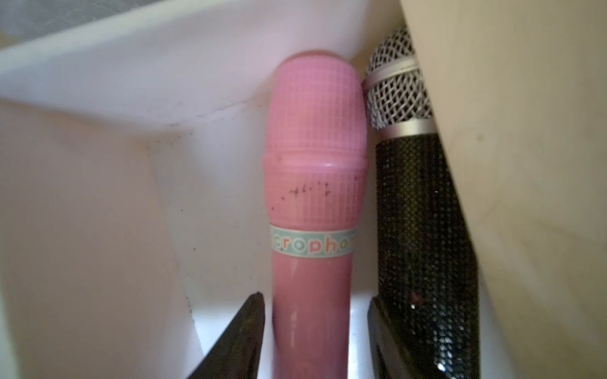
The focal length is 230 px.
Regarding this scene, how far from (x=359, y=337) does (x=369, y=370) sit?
0.054 feet

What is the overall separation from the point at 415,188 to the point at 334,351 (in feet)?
0.20

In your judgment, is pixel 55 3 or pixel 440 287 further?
pixel 55 3

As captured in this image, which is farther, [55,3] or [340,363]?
[55,3]

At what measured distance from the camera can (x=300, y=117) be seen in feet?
0.26

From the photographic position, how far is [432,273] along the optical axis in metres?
0.08

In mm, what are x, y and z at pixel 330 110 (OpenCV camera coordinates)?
(10, -27, 81)

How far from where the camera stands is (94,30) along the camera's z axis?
0.06 meters

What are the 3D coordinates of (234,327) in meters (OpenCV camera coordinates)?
(-0.022, 0.042, 0.077)

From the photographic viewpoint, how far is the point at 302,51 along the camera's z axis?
0.09 meters

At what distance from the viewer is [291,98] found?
83mm

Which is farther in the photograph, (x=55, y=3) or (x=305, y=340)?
(x=55, y=3)

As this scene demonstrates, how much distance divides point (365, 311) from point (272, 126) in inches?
3.91

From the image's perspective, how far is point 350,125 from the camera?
0.08m

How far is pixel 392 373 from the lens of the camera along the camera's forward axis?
0.219 feet

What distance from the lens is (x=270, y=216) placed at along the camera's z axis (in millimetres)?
91

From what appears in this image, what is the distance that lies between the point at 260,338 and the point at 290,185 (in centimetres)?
5.5

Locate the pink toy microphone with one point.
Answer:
[315, 156]
